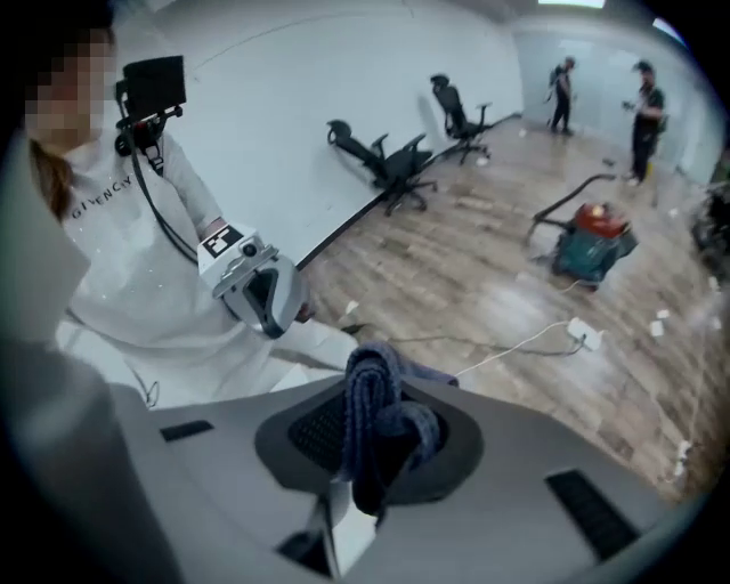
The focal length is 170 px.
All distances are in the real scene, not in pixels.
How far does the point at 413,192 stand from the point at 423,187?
1.097ft

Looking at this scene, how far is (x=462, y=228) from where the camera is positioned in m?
1.31

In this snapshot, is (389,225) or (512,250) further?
(389,225)

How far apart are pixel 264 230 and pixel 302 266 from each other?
56.9 cm

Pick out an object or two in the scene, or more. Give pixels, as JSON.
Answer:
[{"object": "cloth", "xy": [374, 415]}]

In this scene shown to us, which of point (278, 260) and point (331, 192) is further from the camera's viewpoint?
point (331, 192)

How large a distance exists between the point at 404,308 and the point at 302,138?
5.841 ft

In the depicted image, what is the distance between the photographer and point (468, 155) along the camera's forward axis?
1.97 m

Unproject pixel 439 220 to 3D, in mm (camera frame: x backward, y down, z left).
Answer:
(-1463, -637, -630)

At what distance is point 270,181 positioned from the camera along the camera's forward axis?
4.321ft

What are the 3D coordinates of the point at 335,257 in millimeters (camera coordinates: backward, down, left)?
(-1742, -338, 365)

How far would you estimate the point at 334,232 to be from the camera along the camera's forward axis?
192.5 cm

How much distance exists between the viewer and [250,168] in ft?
3.80

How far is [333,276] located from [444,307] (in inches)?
39.78

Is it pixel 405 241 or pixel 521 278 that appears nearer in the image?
pixel 521 278

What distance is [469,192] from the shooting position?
153.4 cm

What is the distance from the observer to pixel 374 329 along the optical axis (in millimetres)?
1127

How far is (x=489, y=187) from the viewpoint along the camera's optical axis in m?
1.46
